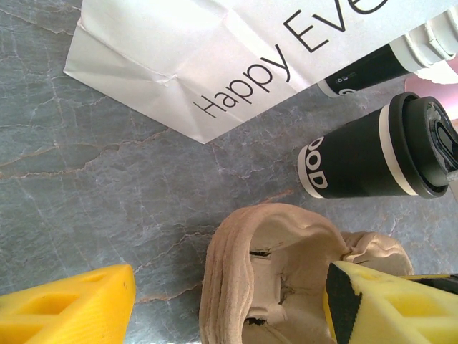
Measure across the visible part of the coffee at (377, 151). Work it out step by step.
True size ~ 7.3 cm
Opposite edges: (377, 110), (377, 196)
Size in the image = 196 - 110 = 86 px
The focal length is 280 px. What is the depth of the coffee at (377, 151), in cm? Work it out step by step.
Distance from the camera = focal length * true size / size in the image = 280 * 7.3 / 86 = 23.8 cm
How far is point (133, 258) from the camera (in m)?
0.181
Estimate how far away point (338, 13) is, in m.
0.111
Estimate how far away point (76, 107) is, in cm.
18.0
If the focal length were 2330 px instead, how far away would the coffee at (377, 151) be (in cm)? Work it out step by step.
Distance from the camera = focal length * true size / size in the image = 2330 * 7.3 / 86 = 197.8 cm
